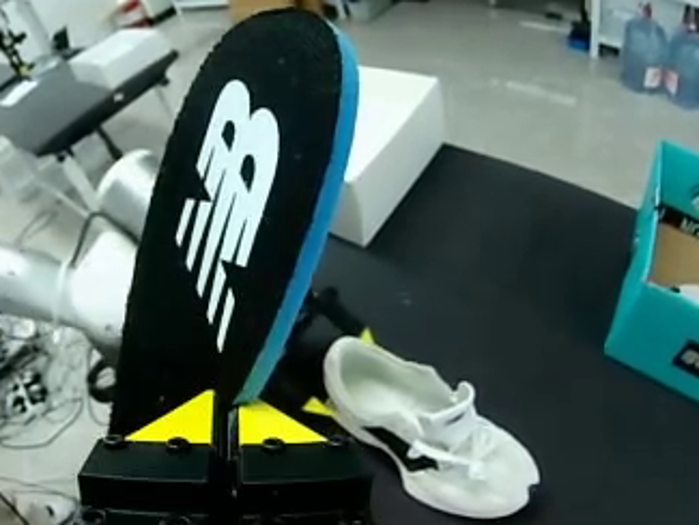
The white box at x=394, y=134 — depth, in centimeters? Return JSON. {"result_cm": 68}
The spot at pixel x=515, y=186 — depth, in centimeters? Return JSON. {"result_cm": 77}
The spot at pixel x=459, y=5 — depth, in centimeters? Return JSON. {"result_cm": 324}
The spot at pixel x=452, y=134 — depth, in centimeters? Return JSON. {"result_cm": 218}
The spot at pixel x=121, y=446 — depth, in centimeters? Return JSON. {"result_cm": 8}
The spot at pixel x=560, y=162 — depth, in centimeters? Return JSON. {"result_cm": 194}
